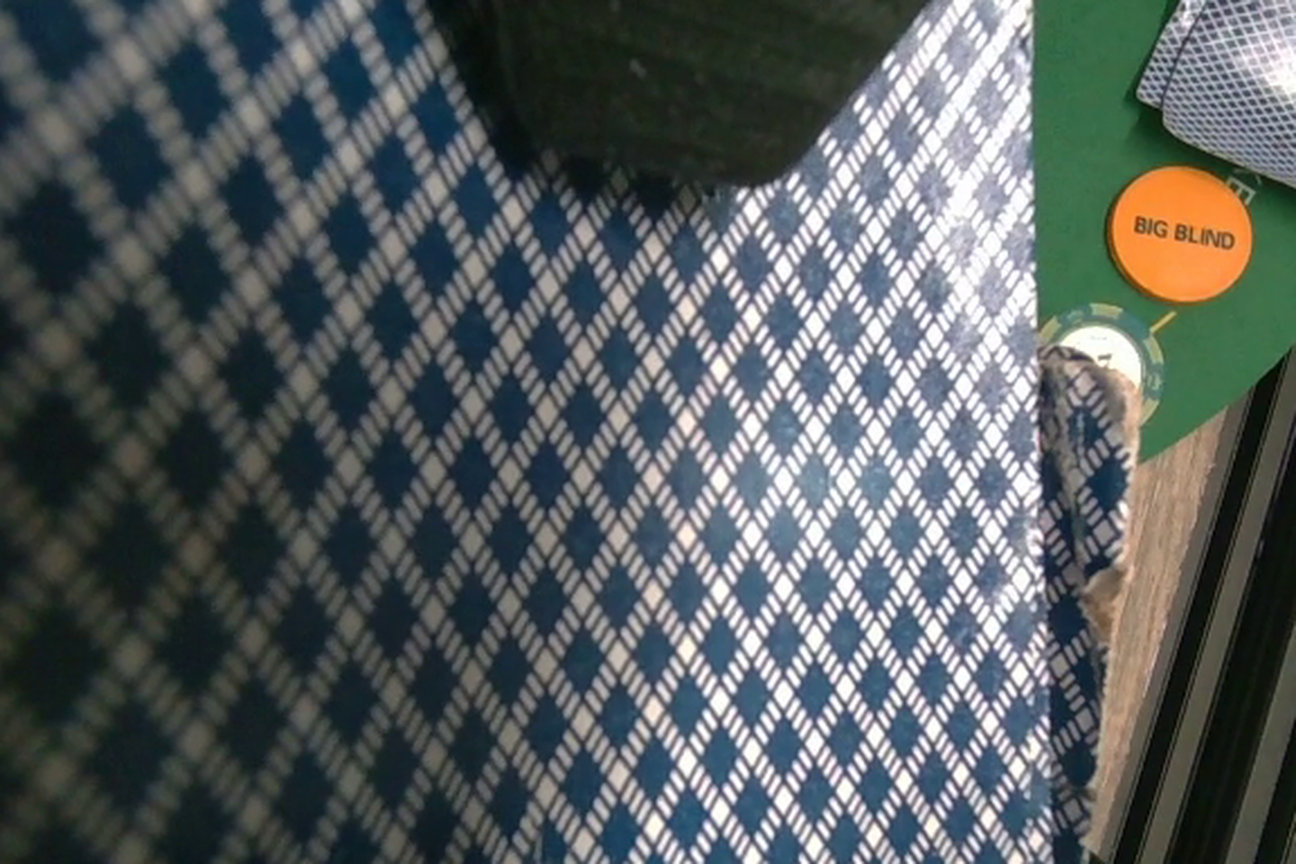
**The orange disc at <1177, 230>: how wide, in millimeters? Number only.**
49

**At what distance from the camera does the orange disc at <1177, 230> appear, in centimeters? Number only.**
30.1

